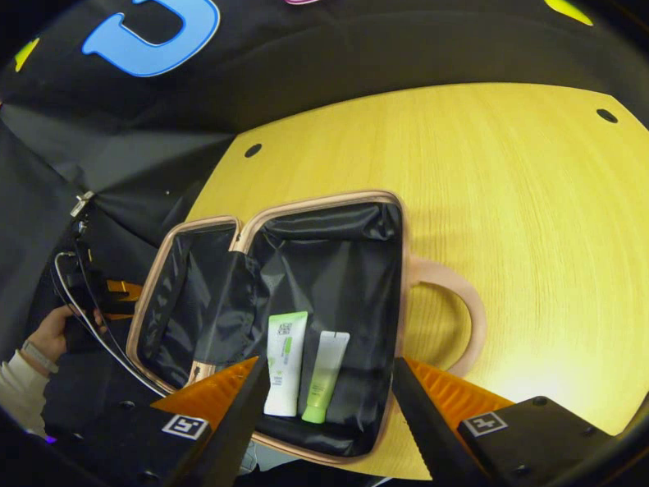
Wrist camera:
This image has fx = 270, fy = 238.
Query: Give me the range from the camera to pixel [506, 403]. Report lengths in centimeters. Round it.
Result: 7 cm
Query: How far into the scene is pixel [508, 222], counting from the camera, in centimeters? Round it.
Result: 27 cm
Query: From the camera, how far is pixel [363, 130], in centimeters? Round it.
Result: 50 cm
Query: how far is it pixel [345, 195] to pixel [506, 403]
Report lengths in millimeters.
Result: 284 mm
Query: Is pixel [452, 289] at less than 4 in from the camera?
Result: No
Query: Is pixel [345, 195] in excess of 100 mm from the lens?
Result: Yes
